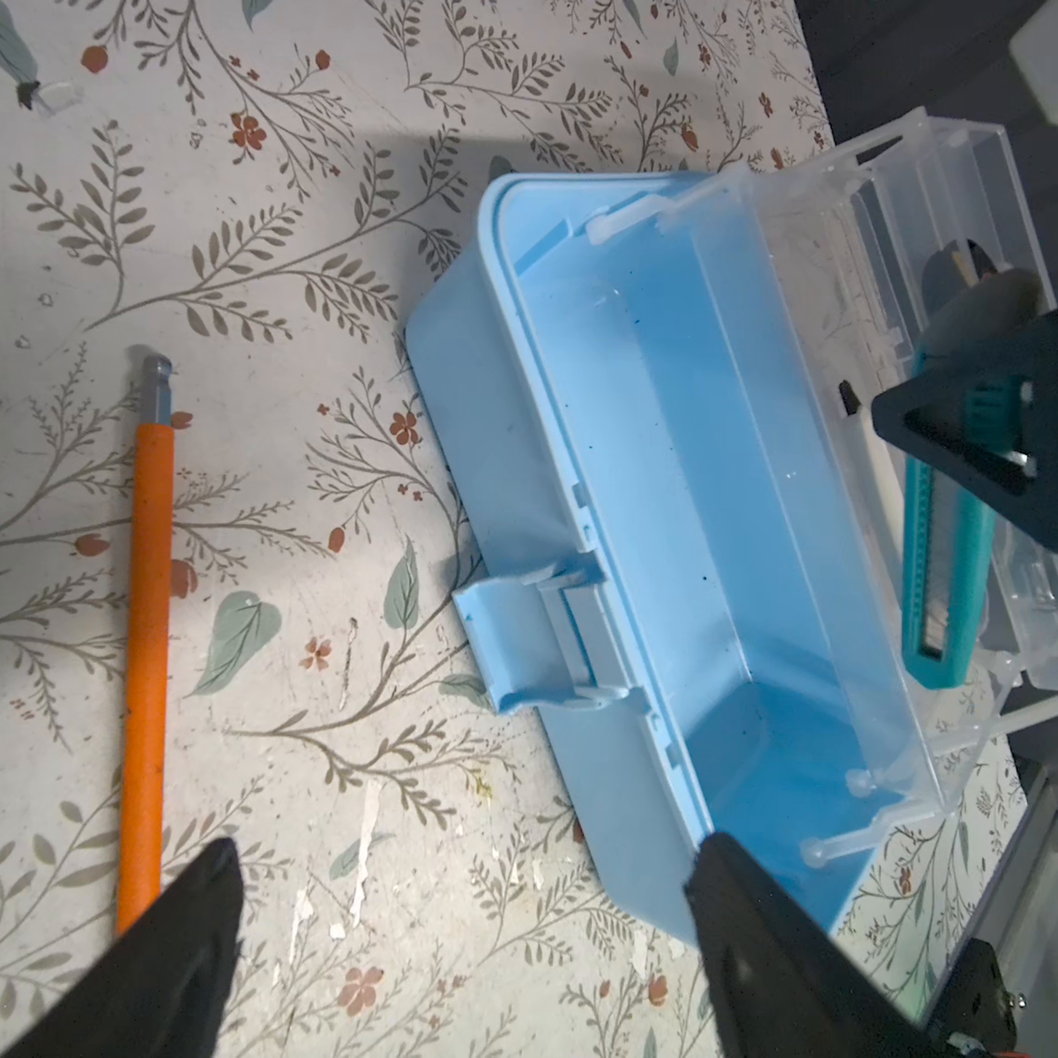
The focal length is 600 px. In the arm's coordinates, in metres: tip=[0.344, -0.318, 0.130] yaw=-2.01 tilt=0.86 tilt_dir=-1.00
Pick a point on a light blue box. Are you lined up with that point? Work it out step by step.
Light blue box: at (655, 512)
Going straight down, the gripper lands at: (271, 778)
Gap right in the picture ≈ 0.181 m
Gap up in the picture ≈ 0.104 m
Picture right, in the arm's axes = (cos(yaw), sin(yaw)) = (cos(-2.01), sin(-2.01)) = (-0.425, -0.905)
Picture up, in the arm's axes = (-sin(yaw), cos(yaw)) = (0.905, -0.425)
Move = gap right × picture right + gap up × picture up = 0.181 × (-0.425, -0.905) + 0.104 × (0.905, -0.425) = (0.017, -0.208) m
New position = tip + move = (0.344, -0.318) + (0.017, -0.208) = (0.361, -0.526) m
Length of the move = √(0.017² + (-0.208)²) = 0.209 m
Lined up (within 0.02 m)? 0.209 ≥ 0.02, so no
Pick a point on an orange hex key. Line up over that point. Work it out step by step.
Orange hex key: at (148, 642)
Going straight down, the gripper lands at: (271, 778)
Gap right in the picture ≈ -0.040 m
Gap up in the picture ≈ 0.039 m
Picture right, in the arm's axes = (cos(yaw), sin(yaw)) = (cos(-2.01), sin(-2.01)) = (-0.425, -0.905)
Picture up, in the arm's axes = (-sin(yaw), cos(yaw)) = (0.905, -0.425)
Move = gap right × picture right + gap up × picture up = -0.040 × (-0.425, -0.905) + 0.039 × (0.905, -0.425) = (0.052, 0.020) m
New position = tip + move = (0.344, -0.318) + (0.052, 0.020) = (0.396, -0.298) m
Length of the move = √(0.052² + 0.020²) = 0.056 m
Already lined up (within 0.02 m)? 0.056 ≥ 0.02, so no
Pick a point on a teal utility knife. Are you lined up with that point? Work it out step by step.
Teal utility knife: at (940, 587)
Going straight down, the gripper lands at: (271, 778)
Gap right in the picture ≈ 0.217 m
Gap up in the picture ≈ 0.059 m
Picture right, in the arm's axes = (cos(yaw), sin(yaw)) = (cos(-2.01), sin(-2.01)) = (-0.425, -0.905)
Picture up, in the arm's axes = (-sin(yaw), cos(yaw)) = (0.905, -0.425)
Move = gap right × picture right + gap up × picture up = 0.217 × (-0.425, -0.905) + 0.059 × (0.905, -0.425) = (-0.039, -0.221) m
New position = tip + move = (0.344, -0.318) + (-0.039, -0.221) = (0.305, -0.539) m
Length of the move = √((-0.039)² + (-0.221)²) = 0.224 m
Lined up (within 0.02 m)? 0.224 ≥ 0.02, so no
